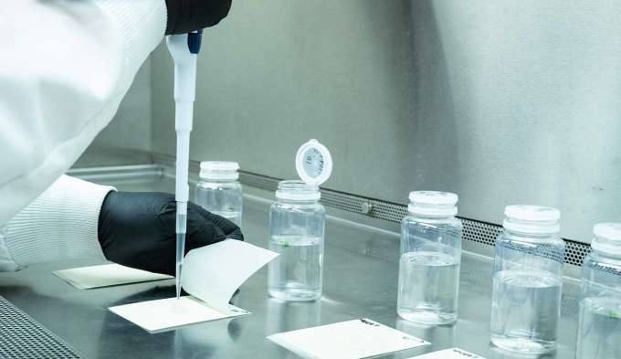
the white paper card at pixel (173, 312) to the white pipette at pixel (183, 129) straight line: 6.0 inches
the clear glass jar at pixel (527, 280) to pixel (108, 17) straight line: 15.4 inches
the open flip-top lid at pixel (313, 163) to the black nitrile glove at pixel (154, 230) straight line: 6.6 inches
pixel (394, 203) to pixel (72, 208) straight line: 15.1 inches
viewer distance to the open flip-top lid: 44.5 inches
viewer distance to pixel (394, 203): 52.2 inches
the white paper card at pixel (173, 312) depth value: 38.9 inches
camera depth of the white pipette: 39.5 inches
